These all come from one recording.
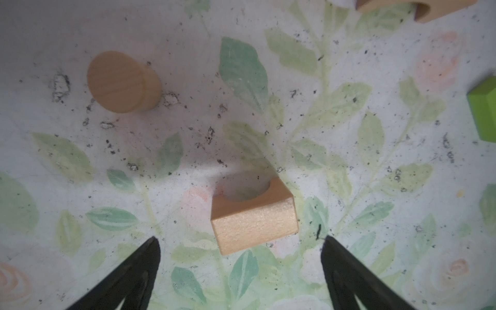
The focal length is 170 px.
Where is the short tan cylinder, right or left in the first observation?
left
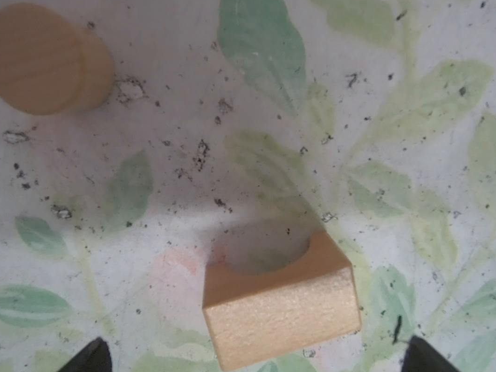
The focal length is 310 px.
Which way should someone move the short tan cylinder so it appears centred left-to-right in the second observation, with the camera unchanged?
right
